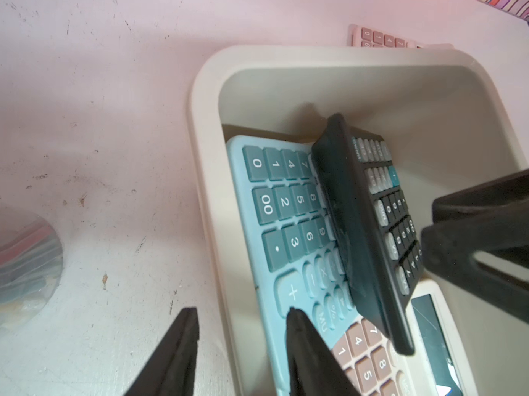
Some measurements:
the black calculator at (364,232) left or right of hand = right
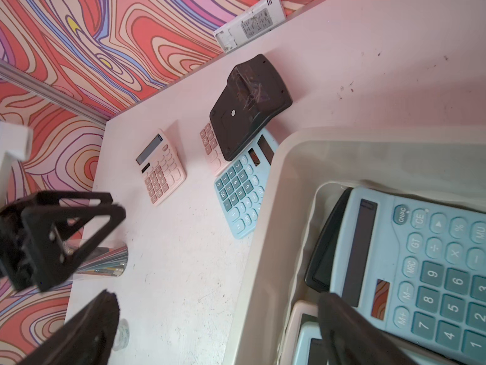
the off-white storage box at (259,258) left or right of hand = right
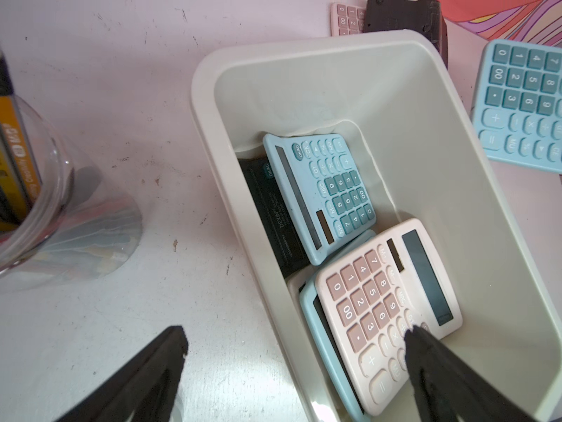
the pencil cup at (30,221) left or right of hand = left
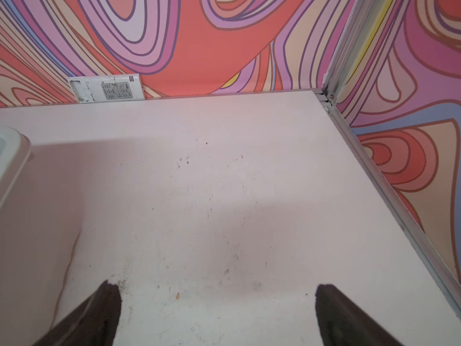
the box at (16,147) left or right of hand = left
